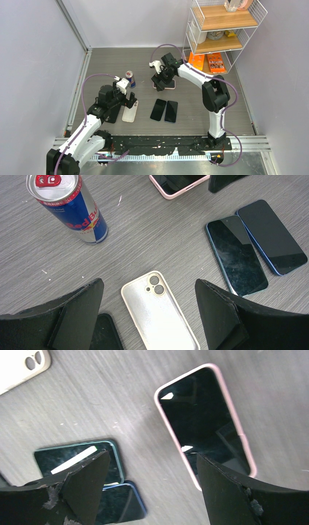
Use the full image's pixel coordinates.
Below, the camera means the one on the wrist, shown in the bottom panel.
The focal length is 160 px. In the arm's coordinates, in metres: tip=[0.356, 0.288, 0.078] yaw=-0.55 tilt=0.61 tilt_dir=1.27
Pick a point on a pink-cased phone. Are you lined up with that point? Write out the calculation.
Pink-cased phone: at (204, 419)
Spot straight below the gripper: (161, 437)
Offset right in the picture: about 0.052 m
Offset up in the picture: about 0.026 m
Picture right, in the arm's axes = (cos(yaw), sin(yaw)) = (cos(-0.55), sin(-0.55)) = (0.853, -0.523)
Picture up, in the arm's axes = (-sin(yaw), cos(yaw)) = (0.523, 0.853)
Move = offset right * picture right + offset up * picture up = 0.052 * (0.853, -0.523) + 0.026 * (0.523, 0.853) = (0.058, -0.005) m
New position = tip + move = (0.356, 0.288) + (0.058, -0.005) = (0.414, 0.283) m
Length of the move = sqrt(0.058^2 + (-0.005)^2) = 0.058 m
Lined up (within 0.02 m)? 0.058 >= 0.02, so no
